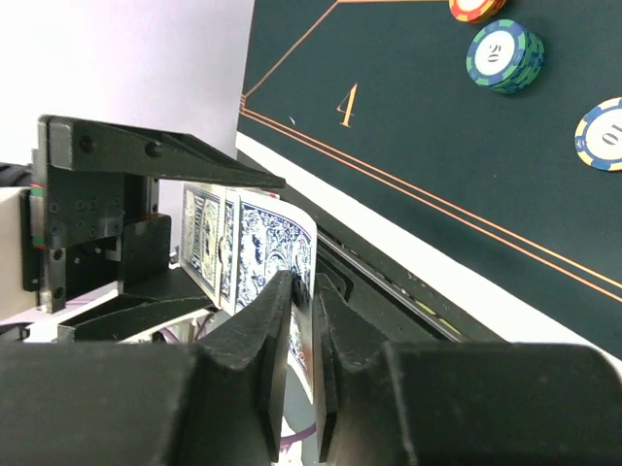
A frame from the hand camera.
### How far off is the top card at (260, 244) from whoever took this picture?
6.8 in

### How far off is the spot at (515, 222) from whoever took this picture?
10.6 in

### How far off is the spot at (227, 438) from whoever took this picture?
1.9 in

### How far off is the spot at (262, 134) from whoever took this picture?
22.2 in

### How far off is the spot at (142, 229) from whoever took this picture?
9.0 in

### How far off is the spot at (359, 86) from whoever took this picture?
15.4 in

